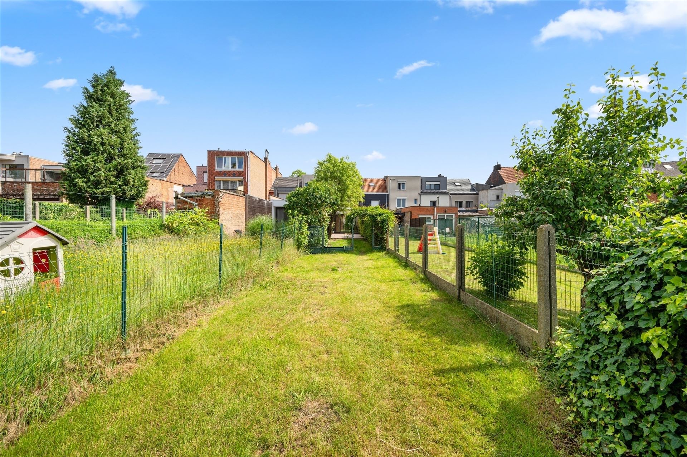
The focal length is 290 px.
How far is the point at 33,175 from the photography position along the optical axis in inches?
1106

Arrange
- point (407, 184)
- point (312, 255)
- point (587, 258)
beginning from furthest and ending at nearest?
point (407, 184), point (312, 255), point (587, 258)

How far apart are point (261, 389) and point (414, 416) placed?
156cm

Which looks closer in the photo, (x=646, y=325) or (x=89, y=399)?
(x=646, y=325)

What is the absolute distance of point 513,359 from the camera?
3561mm

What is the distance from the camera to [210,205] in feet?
46.9

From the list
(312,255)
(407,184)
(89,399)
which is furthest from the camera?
(407,184)

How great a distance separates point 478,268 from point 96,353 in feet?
19.5

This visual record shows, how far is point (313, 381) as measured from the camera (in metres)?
3.22

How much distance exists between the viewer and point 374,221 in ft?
51.9

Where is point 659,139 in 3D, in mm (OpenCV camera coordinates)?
(4607, -1302, 4273)

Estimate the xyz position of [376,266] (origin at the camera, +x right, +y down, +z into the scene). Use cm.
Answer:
(117, 136, 1041)

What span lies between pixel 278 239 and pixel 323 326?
680cm

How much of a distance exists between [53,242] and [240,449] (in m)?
5.20

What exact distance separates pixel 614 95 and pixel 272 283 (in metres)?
7.59

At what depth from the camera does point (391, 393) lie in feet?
9.94

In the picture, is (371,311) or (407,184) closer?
(371,311)

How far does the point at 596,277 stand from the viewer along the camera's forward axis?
224cm

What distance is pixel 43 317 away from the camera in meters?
2.93

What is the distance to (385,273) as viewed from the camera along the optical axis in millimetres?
9195

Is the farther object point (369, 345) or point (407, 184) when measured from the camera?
point (407, 184)

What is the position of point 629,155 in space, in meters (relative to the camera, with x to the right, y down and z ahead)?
(4.22, -1.07, 4.33)

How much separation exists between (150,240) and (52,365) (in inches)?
135
